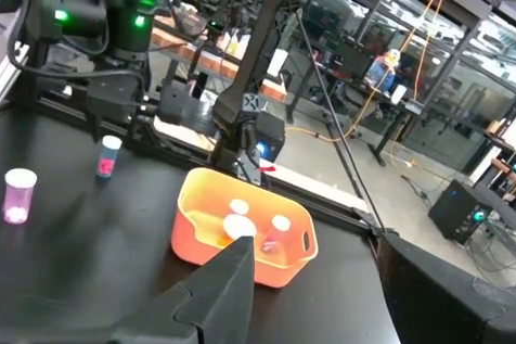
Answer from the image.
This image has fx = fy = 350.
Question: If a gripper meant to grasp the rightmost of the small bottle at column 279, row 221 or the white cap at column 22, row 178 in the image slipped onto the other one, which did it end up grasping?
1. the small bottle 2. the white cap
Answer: 2

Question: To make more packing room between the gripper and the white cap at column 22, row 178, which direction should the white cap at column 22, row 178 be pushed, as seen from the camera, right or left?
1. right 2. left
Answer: 2

